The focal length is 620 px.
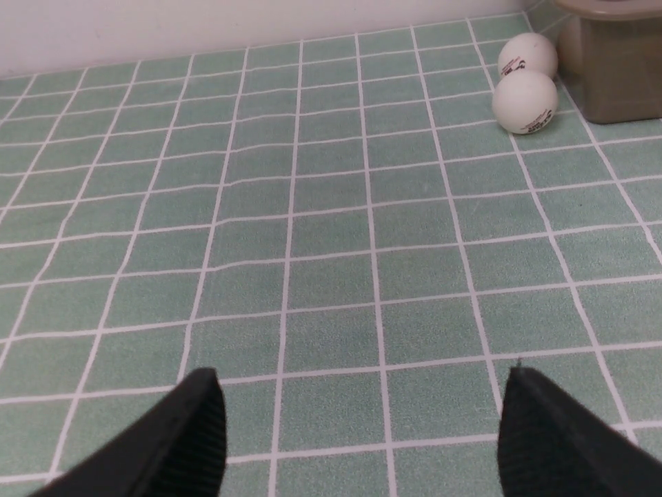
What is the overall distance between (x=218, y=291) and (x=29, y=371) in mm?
97

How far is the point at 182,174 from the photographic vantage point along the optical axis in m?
0.42

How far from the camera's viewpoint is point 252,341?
0.994ft

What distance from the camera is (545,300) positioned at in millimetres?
300

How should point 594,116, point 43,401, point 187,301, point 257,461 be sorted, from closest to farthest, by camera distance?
point 257,461, point 43,401, point 187,301, point 594,116

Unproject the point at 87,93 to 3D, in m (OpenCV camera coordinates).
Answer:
(-0.203, -0.130, 0.532)

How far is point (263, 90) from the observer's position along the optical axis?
498mm

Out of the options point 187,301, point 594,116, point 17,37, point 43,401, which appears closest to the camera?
point 43,401

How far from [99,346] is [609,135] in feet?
1.07

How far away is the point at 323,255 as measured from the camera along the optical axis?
34.3 centimetres

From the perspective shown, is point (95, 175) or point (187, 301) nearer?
point (187, 301)

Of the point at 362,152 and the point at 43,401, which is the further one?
the point at 362,152

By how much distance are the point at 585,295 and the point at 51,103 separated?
0.44m

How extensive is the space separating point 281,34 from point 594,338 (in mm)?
401

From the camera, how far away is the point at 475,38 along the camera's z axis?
0.52 metres

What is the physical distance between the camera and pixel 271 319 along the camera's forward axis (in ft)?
1.02

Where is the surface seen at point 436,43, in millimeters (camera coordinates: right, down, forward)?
(88, -171, 521)

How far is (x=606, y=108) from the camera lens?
390 mm

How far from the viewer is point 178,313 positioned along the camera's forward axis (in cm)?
32.4

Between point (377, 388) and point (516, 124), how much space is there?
21.0 centimetres

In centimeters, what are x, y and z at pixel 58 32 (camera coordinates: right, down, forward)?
(-23.8, -19.0, 55.9)

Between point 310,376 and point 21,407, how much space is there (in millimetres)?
133

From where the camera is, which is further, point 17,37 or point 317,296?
point 17,37
